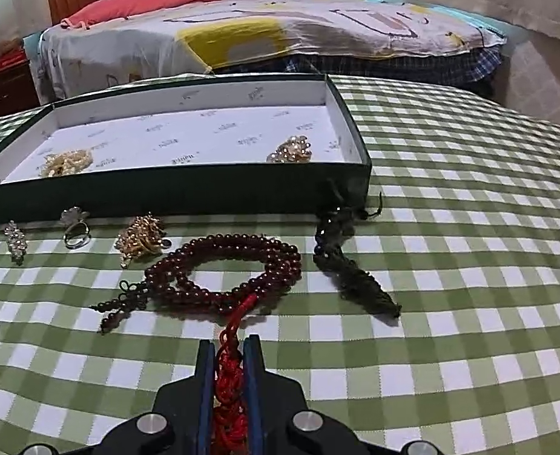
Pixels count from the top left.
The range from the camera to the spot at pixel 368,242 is 20.8 cm.
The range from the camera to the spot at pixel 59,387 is 13.1 cm.
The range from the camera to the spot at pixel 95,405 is 12.5 cm.
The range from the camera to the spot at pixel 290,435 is 7.1 cm.
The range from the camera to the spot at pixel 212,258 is 19.8 cm.
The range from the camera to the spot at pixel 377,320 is 16.4 cm.
